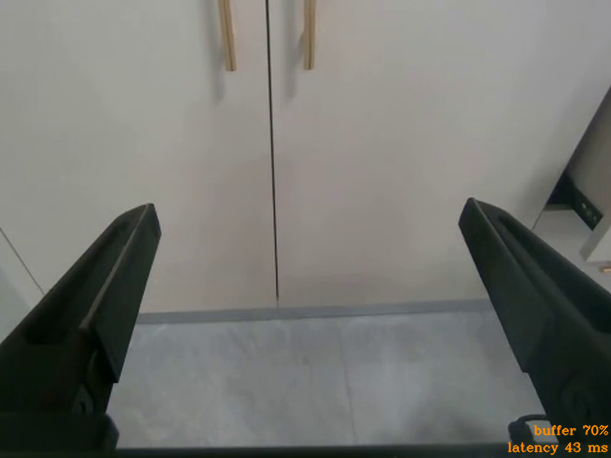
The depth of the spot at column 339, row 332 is 809 millimetres.
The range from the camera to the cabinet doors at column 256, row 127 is 483 millimetres.
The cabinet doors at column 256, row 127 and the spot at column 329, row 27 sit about 135 millimetres from each other.
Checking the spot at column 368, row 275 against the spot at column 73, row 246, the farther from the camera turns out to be the spot at column 368, row 275.
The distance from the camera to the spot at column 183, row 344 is 770 millimetres.
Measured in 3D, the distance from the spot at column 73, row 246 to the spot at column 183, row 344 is 295 millimetres.
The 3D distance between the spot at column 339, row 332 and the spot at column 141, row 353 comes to 378 millimetres.
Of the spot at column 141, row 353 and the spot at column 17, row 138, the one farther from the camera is the spot at column 141, row 353.
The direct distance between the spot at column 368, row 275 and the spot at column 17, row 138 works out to 530 millimetres.
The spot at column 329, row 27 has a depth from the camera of 416 millimetres.
